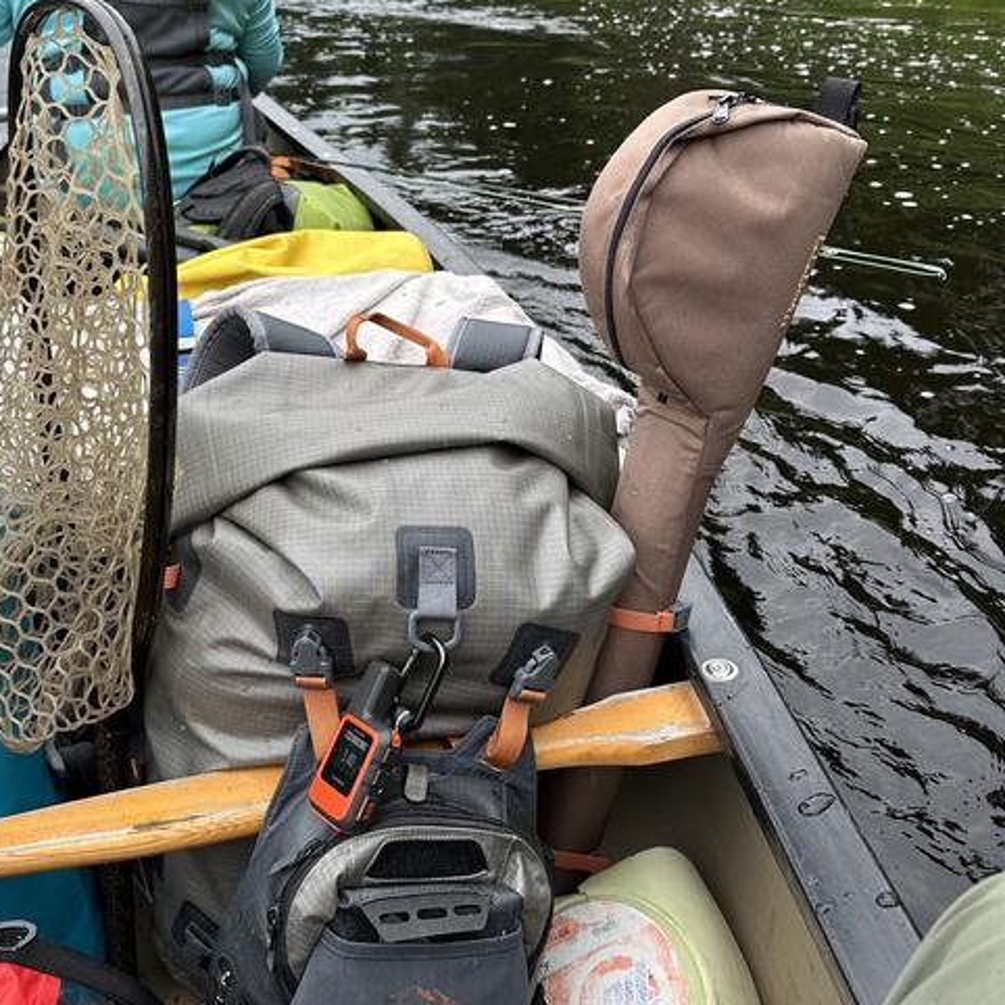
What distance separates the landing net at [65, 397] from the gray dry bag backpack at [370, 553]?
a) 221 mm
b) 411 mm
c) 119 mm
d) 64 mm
a
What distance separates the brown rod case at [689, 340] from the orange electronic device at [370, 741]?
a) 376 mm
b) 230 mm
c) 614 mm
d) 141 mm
a
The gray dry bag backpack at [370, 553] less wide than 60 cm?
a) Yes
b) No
a
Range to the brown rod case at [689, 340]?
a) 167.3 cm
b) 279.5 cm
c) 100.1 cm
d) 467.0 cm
c
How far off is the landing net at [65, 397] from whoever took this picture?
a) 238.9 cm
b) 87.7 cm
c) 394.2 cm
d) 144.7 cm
b
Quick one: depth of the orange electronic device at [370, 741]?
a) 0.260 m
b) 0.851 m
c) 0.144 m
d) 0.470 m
b
